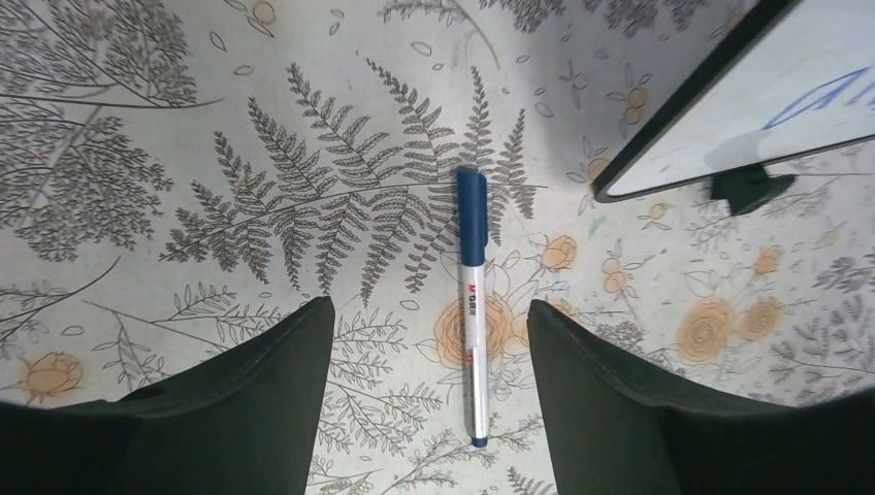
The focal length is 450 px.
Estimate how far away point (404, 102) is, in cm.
17.8
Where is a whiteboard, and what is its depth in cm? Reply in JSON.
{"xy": [788, 105], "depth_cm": 14.3}
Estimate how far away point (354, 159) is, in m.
0.179
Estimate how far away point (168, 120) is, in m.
0.158
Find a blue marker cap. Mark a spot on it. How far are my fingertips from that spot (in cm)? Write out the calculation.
Where the fingertips would meet: at (432, 308), depth ≈ 14.9 cm
Blue marker cap: at (472, 180), depth ≈ 18.6 cm
Ahead = object depth - fingertip depth = 18.6 - 14.9 = 3.7 cm
Right of the fingertips ≈ 1.6 cm
Down from the fingertips ≈ -4.8 cm
Distance = sqrt(ahead^2 + right^2 + down^2) = sqrt(3.7^2 + 1.6^2 + (-4.8)^2) = 6.3 cm
